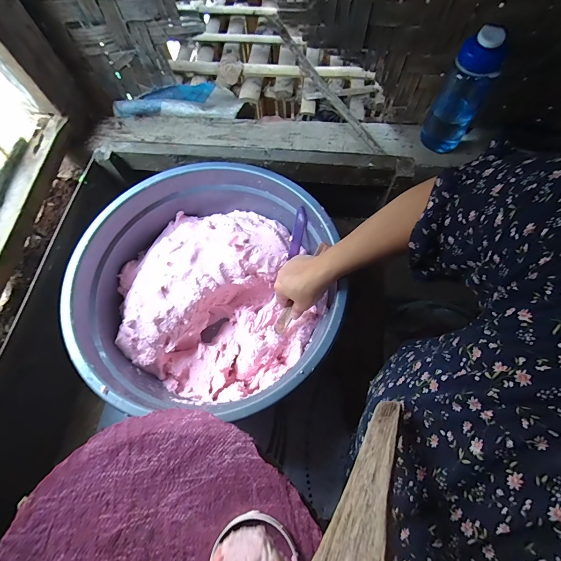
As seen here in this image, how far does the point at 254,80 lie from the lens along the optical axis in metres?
0.682

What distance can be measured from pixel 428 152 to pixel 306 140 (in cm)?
24.0

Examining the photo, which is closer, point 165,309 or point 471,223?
point 471,223

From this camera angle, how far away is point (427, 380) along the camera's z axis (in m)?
0.282

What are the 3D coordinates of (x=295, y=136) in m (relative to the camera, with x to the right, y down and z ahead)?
(0.031, -0.298, 0.663)

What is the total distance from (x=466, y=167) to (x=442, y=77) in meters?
0.366

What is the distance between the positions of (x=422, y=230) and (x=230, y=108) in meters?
0.551

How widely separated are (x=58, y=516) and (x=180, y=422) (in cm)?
15.1

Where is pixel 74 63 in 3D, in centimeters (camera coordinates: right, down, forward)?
(-40.3, -42.4, 62.8)

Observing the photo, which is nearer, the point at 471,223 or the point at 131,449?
the point at 471,223

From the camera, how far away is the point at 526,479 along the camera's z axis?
191 millimetres

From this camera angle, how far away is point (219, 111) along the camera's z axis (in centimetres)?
69.5

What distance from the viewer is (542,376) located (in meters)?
0.193

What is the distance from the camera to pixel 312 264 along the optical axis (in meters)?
0.446

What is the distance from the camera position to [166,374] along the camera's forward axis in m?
0.561

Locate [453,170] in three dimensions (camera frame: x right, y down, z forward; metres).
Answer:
(0.173, -0.110, 0.321)

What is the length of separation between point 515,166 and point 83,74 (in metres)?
0.783

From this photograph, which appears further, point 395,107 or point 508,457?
point 395,107

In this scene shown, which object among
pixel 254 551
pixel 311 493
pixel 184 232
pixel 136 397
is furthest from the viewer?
pixel 184 232

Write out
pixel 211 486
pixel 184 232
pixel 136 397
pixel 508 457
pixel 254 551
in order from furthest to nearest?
1. pixel 184 232
2. pixel 136 397
3. pixel 211 486
4. pixel 508 457
5. pixel 254 551

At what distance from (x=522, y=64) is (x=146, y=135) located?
27.49 inches

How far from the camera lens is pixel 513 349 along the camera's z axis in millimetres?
213

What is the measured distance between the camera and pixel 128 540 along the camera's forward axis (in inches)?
12.96
